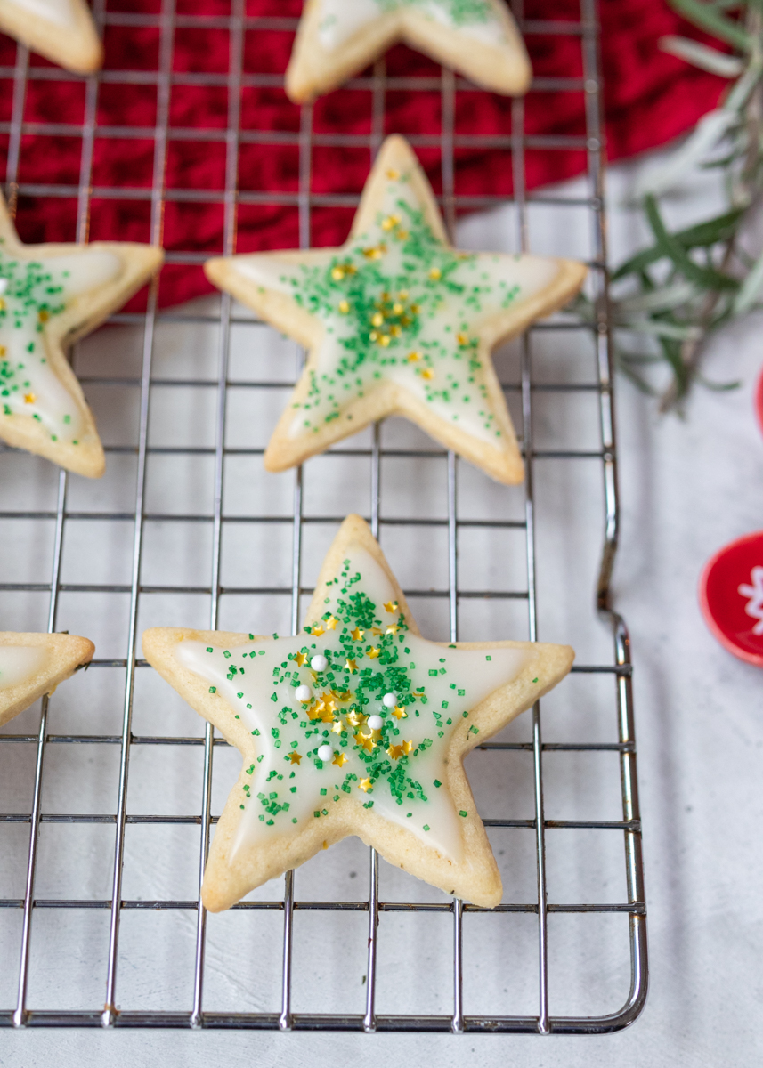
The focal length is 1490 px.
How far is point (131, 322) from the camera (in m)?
0.33
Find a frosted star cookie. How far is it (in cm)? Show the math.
Location: (352, 731)
Opposite edges: (159, 673), (564, 676)
Apparent size = √((564 - 159)² + (676 - 673)²) = 405 px
Real size ≈ 7.5 cm
Distance from the camera = focal length · real size / apparent size = 1490 · 7.5 / 405 = 27.6 cm
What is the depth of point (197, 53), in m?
0.34
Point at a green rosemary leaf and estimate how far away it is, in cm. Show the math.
Location: (685, 240)
Opposite edges: (612, 274), (742, 214)
Apparent size = √((742 - 612)² + (274 - 214)²) = 143 px
Real size ≈ 3.2 cm
Distance from the camera = focal length · real size / apparent size = 1490 · 3.2 / 143 = 33.3 cm
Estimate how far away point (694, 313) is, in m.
0.34
